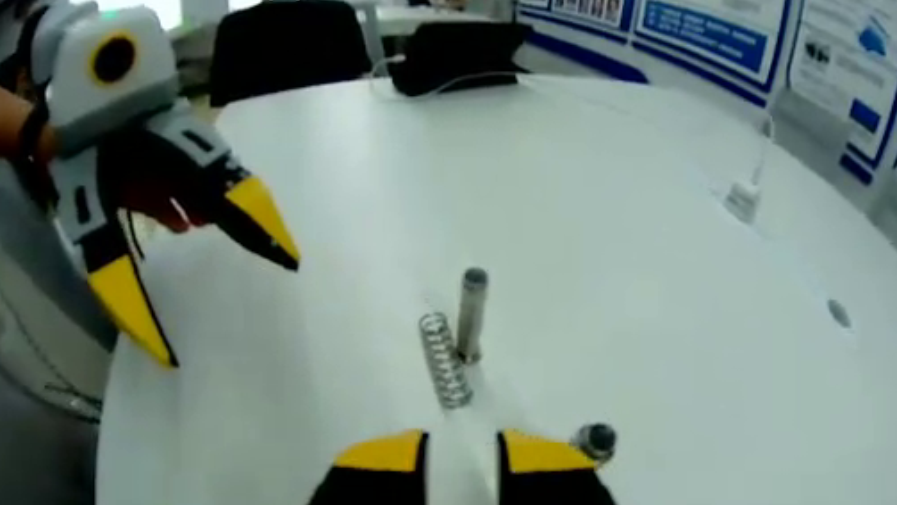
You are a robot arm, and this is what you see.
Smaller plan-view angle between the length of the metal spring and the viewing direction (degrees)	17 deg
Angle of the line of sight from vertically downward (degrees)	50 deg
